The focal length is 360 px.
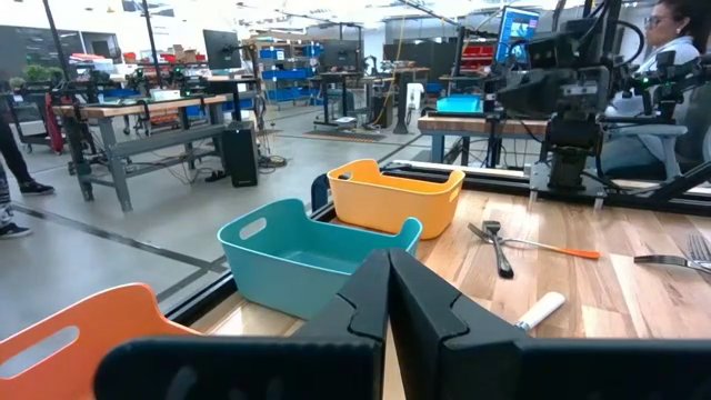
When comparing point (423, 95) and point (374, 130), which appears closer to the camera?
point (423, 95)

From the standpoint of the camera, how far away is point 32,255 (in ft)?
7.778

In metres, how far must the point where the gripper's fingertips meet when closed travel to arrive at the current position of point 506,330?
0.052

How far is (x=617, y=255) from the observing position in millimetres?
473

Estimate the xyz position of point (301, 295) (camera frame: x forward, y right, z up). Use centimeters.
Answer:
(33.9, -5.3, -8.6)

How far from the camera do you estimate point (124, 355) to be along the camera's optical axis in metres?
0.034

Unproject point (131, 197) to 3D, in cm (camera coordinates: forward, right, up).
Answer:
(338.9, -214.6, 5.9)

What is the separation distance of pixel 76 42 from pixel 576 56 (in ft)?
16.797

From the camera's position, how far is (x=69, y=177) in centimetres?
403.7

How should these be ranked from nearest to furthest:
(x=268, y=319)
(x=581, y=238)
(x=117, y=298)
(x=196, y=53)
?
(x=117, y=298) → (x=268, y=319) → (x=581, y=238) → (x=196, y=53)

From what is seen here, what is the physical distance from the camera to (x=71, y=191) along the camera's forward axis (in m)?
3.600

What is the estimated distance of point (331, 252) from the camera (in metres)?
0.469

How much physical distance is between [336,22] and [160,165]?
327.2 centimetres

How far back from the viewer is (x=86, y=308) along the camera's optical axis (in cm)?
26.9

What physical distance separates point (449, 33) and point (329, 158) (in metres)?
2.390

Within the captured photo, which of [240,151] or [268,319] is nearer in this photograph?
[268,319]

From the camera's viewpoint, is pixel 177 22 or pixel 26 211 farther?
pixel 177 22

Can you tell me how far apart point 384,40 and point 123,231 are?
4.229m

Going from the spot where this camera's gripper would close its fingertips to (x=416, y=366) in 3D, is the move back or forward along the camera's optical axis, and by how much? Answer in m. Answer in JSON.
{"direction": "back", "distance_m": 0.036}

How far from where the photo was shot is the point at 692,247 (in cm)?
48.7

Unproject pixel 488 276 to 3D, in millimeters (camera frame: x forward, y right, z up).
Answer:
(435, 158, -88)

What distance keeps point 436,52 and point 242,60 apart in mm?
2631

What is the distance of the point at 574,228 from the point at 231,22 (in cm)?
549.9

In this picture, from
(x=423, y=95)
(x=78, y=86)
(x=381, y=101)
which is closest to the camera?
(x=78, y=86)

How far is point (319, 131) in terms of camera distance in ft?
19.300

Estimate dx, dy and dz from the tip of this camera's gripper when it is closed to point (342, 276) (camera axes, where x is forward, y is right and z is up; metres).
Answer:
(0.193, -0.023, -0.042)

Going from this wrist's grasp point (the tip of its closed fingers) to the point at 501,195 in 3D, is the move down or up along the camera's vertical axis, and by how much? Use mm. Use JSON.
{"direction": "up", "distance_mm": 36}
